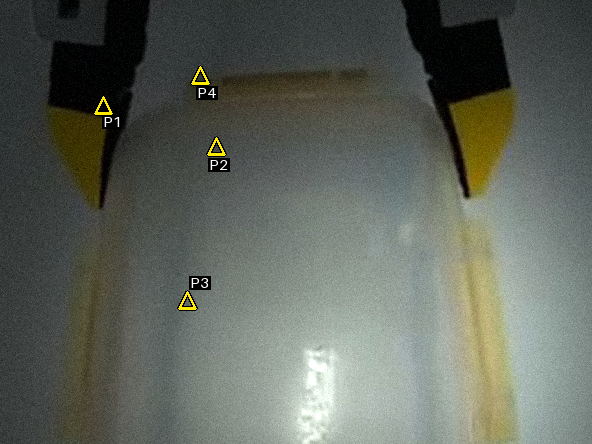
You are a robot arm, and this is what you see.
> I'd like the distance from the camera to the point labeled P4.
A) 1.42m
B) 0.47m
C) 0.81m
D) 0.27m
D) 0.27m
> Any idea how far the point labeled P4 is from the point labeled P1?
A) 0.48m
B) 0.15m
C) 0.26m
B) 0.15m
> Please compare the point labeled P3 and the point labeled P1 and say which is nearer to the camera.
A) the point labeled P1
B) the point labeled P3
A) the point labeled P1
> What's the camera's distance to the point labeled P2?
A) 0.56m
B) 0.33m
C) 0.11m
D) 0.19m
D) 0.19m
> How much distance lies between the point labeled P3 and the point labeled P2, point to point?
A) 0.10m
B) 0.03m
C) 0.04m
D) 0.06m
D) 0.06m
